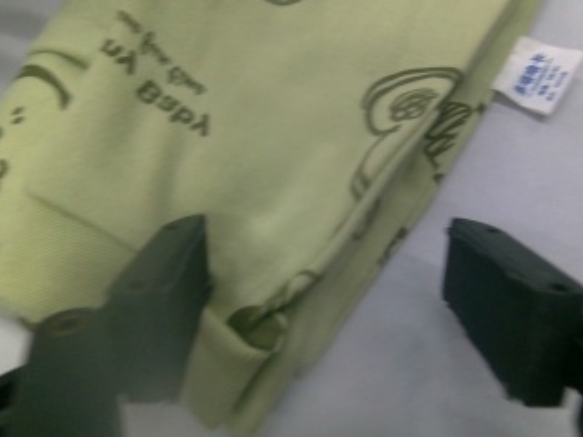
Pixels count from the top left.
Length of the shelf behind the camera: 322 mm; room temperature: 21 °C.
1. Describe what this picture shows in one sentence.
A pale green piece of fabric with dark printed drawings and lettering lies on a light surface, with dark gripper fingers on either side of its lower part.
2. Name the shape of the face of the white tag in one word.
Rectangular
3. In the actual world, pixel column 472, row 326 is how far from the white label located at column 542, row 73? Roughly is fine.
102 mm
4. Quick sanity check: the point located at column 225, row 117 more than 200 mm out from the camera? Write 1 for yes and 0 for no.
0
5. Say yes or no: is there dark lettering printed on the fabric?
Yes, there is.
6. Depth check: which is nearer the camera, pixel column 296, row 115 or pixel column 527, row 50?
Pixel column 296, row 115
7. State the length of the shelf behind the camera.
322 mm
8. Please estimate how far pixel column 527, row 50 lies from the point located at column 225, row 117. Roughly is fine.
110 mm
